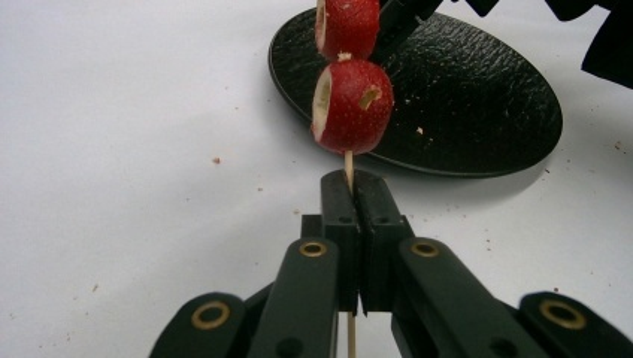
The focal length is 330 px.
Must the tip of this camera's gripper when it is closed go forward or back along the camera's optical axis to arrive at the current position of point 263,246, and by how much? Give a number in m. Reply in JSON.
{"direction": "forward", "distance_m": 0.042}

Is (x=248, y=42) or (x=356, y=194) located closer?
(x=356, y=194)

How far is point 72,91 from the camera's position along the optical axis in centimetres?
20.8

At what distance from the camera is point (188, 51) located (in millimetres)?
252

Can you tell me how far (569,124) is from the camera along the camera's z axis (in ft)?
0.821

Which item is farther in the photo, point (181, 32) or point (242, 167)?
point (181, 32)

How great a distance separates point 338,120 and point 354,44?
25mm

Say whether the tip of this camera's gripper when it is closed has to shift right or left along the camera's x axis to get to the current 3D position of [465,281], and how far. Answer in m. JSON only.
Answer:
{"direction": "right", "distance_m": 0.018}

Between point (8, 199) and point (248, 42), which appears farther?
point (248, 42)

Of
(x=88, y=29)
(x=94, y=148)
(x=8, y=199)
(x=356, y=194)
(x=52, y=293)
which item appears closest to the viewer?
(x=356, y=194)

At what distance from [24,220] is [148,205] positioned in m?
0.053

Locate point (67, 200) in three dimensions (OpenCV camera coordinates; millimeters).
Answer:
(-123, 11, 159)

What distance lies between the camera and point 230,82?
23.3cm

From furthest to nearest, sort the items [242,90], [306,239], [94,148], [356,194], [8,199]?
[242,90]
[94,148]
[8,199]
[356,194]
[306,239]

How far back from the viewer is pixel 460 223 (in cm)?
17.8

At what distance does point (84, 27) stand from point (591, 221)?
383 mm

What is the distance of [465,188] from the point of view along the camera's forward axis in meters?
0.194

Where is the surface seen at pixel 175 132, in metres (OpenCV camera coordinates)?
(-0.086, -0.029, 0.196)

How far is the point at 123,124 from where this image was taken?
195 mm

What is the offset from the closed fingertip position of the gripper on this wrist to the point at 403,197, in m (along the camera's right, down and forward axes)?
(0.040, 0.003, 0.071)

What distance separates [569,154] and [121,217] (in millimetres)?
285

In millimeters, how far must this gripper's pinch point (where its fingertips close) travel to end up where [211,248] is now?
75

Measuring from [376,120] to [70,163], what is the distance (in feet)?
0.563

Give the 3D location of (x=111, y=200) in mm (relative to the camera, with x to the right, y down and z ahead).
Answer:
(-103, 11, 162)

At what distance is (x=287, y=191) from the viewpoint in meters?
0.178

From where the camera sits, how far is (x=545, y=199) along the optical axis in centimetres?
19.7
